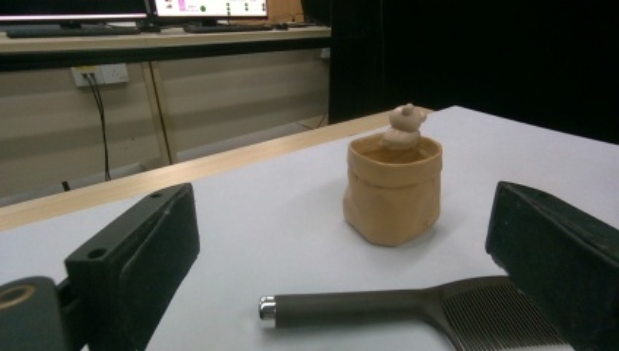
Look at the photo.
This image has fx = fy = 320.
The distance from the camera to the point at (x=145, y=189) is 15.1 in.
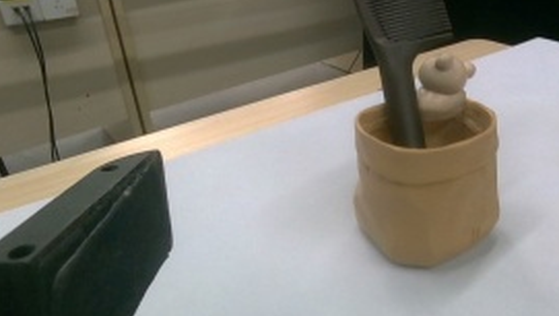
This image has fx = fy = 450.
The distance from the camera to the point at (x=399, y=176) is 8.5 in.
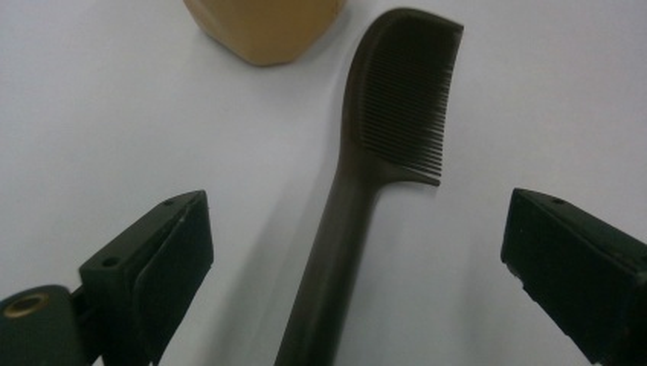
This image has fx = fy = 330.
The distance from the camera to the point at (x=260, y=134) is 6.2 in.
